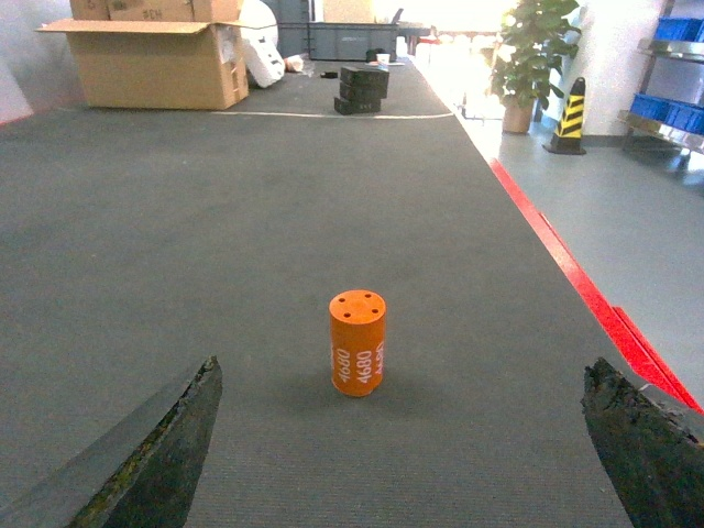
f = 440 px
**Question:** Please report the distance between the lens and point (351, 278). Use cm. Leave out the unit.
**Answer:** 54.1

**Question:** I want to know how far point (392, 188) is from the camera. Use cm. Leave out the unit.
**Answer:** 82.4

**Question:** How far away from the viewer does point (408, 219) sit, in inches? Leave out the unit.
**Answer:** 27.8

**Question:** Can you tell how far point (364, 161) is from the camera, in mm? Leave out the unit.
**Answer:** 962

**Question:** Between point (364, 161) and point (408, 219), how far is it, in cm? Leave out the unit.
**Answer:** 30.9

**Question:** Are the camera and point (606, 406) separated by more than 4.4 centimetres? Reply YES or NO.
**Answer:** YES.

